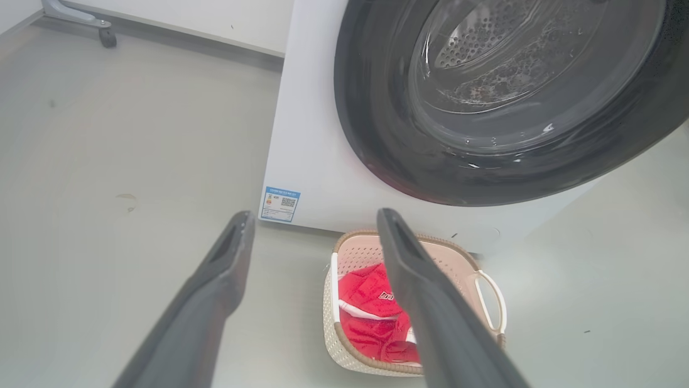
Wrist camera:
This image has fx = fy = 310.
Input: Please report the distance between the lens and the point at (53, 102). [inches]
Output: 29.5 in
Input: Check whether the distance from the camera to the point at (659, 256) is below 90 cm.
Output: No
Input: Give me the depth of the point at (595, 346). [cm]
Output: 77.0 cm
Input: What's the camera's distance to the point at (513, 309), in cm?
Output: 76.9 cm
